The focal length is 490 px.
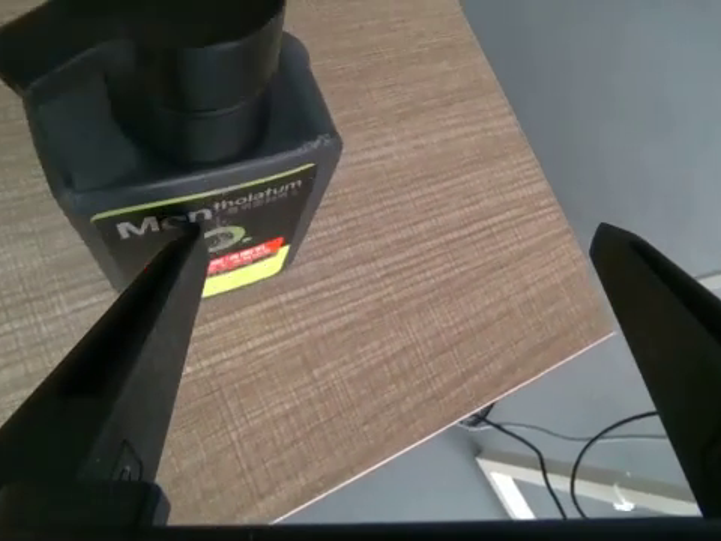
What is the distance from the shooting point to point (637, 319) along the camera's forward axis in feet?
0.332

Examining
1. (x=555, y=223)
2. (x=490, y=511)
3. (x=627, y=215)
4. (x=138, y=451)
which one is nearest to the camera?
(x=138, y=451)

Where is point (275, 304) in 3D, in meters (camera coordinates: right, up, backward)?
(-0.033, -0.013, -0.188)

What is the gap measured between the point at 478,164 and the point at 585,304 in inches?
3.34

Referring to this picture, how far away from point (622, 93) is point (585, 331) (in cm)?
149.0

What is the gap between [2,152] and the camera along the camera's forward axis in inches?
6.74

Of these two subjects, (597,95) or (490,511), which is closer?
(490,511)

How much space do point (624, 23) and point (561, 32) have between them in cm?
26.3

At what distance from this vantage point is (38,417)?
6.9 centimetres

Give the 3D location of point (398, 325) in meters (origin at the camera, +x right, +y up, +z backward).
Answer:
(0.016, -0.023, -0.202)

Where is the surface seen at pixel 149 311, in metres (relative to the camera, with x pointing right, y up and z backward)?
(-0.039, -0.008, -0.091)

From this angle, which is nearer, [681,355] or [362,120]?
[681,355]

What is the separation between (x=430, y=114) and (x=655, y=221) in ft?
4.467

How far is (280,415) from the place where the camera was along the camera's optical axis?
0.585ft

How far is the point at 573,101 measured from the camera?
1.373m

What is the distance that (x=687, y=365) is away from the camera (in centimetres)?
8.5

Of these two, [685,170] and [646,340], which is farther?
[685,170]

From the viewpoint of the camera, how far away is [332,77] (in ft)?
0.732

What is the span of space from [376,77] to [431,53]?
37mm

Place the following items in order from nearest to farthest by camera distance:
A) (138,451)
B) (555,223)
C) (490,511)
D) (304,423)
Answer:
(138,451) → (304,423) → (555,223) → (490,511)

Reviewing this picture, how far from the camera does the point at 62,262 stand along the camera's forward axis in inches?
6.61

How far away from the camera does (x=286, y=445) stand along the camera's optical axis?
177 millimetres

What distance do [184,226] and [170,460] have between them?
93 millimetres
